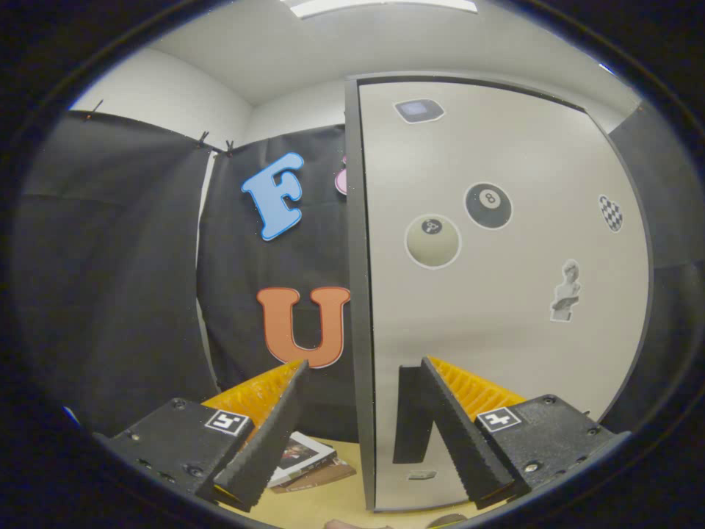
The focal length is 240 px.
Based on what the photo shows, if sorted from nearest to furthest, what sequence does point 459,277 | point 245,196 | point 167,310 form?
point 459,277
point 167,310
point 245,196

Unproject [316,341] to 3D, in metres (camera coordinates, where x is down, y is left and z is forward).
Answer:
(0.270, 0.110, 0.688)

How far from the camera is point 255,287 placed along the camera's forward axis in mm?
762

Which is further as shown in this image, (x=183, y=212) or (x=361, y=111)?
(x=183, y=212)

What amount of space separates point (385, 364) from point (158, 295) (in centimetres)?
82.2

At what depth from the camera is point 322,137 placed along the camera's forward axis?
0.845 metres

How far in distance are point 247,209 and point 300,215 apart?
23.7cm

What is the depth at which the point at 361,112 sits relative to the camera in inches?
9.79

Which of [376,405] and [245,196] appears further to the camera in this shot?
[245,196]

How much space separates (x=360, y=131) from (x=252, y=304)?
708mm

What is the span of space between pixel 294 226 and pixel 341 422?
0.791 metres

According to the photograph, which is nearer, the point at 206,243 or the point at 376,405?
the point at 376,405

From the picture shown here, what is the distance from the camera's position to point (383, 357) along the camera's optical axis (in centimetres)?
21.8

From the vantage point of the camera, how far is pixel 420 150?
0.752 feet

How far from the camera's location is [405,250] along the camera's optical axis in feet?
0.738

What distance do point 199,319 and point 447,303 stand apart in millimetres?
907

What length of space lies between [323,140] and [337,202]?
0.361 m

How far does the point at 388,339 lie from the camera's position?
220mm

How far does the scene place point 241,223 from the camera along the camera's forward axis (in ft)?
2.690

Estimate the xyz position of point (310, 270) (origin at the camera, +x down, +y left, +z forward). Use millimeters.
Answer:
(20, 133, 738)

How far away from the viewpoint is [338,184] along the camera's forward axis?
2.560 feet

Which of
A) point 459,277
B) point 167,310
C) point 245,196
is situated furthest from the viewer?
point 245,196

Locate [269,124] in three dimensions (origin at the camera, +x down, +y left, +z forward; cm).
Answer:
(-112.2, 58.3, 129.4)
